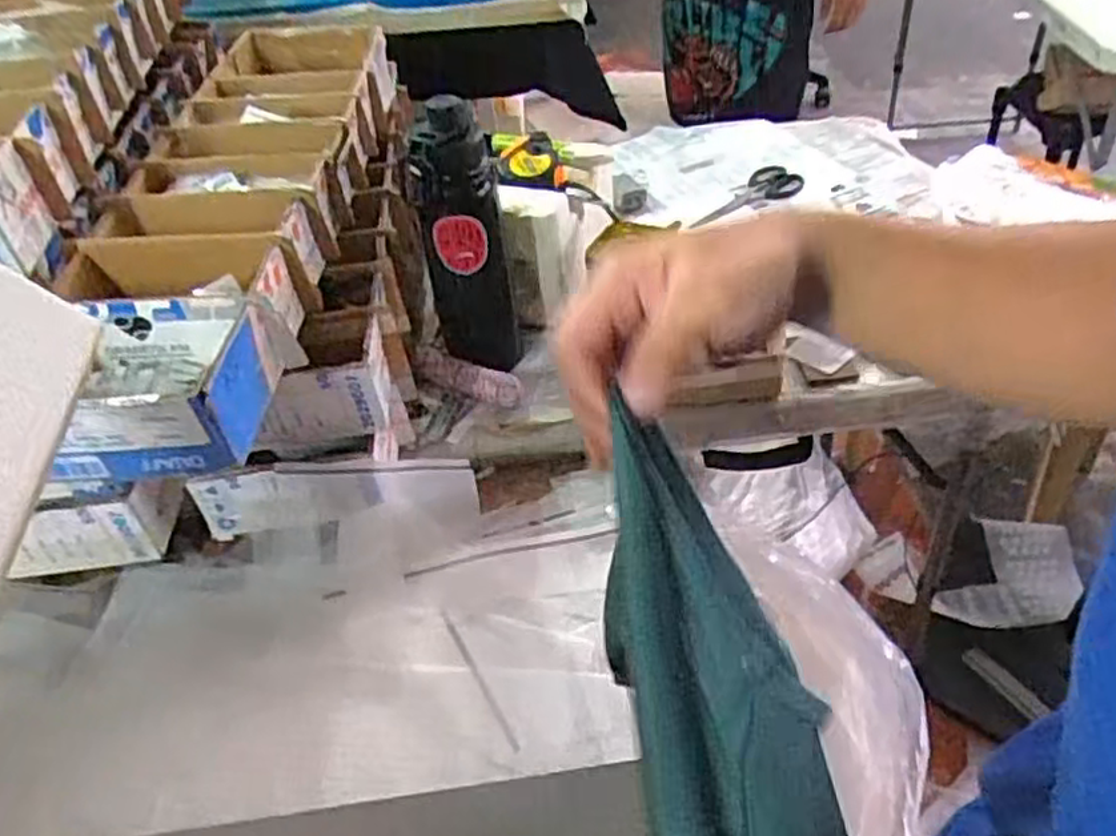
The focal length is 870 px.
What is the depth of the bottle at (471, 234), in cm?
84.8
